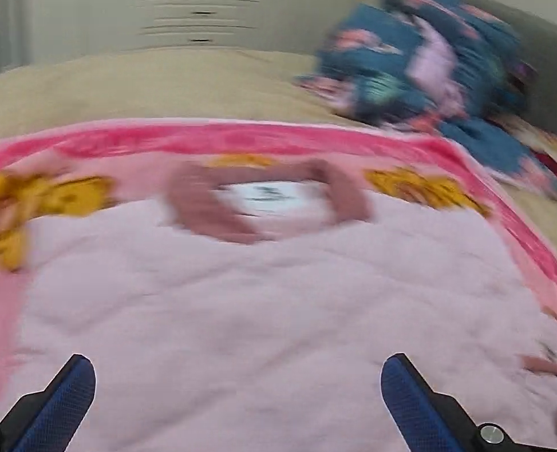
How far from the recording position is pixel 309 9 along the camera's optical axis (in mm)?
2362

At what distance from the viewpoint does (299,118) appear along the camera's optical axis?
77.6 centimetres

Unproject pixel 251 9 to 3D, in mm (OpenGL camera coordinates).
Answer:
(-145, 1578, -2210)

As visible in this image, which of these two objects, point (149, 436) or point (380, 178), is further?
point (380, 178)

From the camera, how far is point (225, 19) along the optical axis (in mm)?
2188

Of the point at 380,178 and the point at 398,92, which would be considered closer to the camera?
the point at 380,178

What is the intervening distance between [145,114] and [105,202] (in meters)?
0.362

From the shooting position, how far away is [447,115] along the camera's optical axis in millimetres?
901

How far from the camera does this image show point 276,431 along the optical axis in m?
0.143

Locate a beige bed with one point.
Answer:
[64,91]

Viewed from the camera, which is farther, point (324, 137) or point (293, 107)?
point (293, 107)

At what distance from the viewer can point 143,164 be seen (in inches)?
17.92

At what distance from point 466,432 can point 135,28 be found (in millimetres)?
2545

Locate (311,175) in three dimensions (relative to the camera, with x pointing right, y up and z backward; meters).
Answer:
(0.043, 0.066, -0.453)

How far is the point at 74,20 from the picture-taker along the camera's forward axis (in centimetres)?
172.6

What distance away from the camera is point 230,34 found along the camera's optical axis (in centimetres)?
227.0

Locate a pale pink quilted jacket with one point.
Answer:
(236, 310)

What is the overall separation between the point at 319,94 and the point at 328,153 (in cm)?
47.9

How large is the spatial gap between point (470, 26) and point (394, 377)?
1157mm
